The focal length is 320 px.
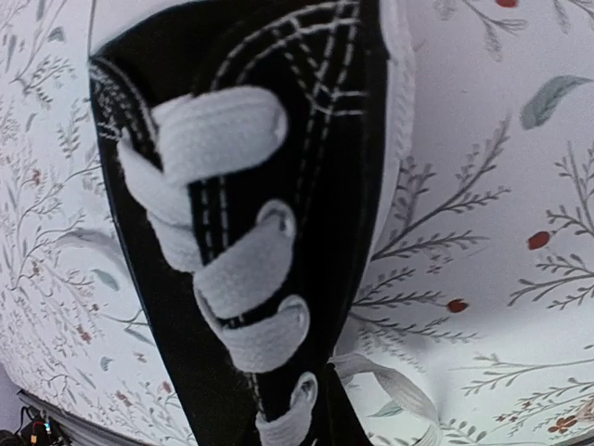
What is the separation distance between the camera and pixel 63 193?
0.157 meters

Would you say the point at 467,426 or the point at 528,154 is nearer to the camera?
the point at 528,154

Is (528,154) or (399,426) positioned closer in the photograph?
(528,154)

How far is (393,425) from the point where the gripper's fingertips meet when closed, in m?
0.067

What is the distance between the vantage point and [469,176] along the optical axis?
0.284 feet

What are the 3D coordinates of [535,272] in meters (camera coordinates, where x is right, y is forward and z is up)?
(0.080, 0.086, -0.017)

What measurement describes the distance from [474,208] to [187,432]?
227mm

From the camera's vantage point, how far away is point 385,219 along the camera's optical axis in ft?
0.325

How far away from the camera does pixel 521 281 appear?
0.088 meters

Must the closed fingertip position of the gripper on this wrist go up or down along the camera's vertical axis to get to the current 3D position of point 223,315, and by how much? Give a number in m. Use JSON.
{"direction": "up", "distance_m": 0.033}

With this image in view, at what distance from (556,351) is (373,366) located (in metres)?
0.077

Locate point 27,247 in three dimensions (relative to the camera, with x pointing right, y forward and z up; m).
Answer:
(-0.230, 0.200, -0.022)

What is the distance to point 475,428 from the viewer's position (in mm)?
109

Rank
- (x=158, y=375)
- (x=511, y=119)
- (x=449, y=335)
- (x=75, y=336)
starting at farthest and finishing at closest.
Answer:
(x=75, y=336)
(x=158, y=375)
(x=449, y=335)
(x=511, y=119)

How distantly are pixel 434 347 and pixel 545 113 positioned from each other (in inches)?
3.55

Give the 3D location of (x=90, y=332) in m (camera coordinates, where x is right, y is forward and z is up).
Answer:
(-0.154, 0.190, -0.082)

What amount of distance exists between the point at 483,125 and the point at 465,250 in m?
0.040

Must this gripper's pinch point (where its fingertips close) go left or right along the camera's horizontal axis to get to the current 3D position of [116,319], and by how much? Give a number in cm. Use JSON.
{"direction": "left", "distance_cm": 11.5}

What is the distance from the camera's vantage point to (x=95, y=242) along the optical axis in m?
0.155

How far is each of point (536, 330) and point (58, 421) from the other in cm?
65.5

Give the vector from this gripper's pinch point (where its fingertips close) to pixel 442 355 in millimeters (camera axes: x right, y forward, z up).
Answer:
(54, 12, 1)

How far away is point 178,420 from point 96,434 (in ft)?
0.795

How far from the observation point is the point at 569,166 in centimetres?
7.3

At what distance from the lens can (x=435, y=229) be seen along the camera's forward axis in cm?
9.5

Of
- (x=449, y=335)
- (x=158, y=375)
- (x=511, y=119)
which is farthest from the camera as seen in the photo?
(x=158, y=375)

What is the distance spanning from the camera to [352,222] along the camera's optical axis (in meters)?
0.075
